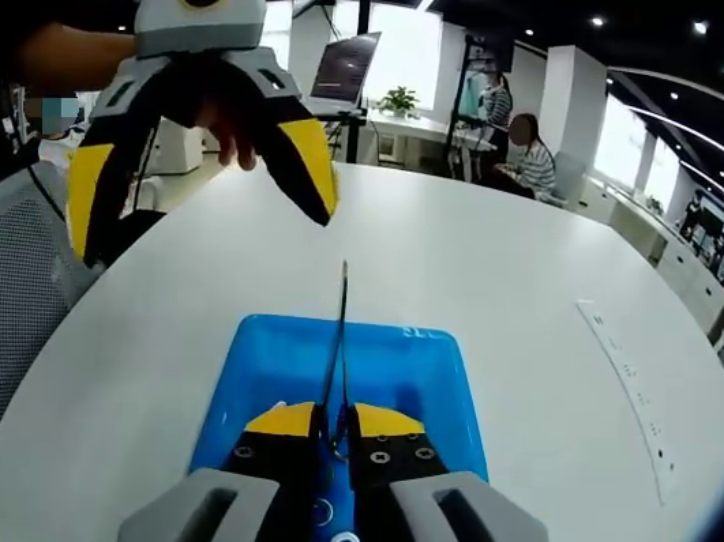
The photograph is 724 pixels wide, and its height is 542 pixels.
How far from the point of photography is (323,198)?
0.105 meters

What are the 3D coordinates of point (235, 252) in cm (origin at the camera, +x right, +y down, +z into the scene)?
(-13.6, -2.0, 29.0)

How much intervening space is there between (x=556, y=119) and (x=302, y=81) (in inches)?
140.57

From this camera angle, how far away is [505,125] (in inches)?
67.74

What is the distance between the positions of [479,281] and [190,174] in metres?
3.324

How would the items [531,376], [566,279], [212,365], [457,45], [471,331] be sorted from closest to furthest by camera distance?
1. [212,365]
2. [531,376]
3. [471,331]
4. [566,279]
5. [457,45]

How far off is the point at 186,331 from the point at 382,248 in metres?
0.229

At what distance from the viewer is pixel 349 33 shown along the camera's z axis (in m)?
2.884

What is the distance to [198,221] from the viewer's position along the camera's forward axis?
1.116ft

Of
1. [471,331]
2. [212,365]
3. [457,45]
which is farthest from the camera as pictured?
[457,45]

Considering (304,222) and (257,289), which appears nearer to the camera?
(257,289)

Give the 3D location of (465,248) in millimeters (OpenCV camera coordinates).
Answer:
(140, -30, 372)

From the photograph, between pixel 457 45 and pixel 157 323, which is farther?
pixel 457 45

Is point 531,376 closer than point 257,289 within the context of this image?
Yes

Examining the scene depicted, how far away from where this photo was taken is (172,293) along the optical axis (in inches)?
8.79

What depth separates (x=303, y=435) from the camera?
0.081 meters

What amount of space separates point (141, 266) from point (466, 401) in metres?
0.322

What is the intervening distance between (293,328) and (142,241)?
278 mm

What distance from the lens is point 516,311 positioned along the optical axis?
0.274 meters

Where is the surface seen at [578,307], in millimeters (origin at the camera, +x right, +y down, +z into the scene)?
(285, 45, 297)

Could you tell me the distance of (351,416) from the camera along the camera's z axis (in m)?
0.101

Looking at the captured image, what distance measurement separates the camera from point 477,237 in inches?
16.03

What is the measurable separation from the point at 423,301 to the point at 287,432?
0.205m
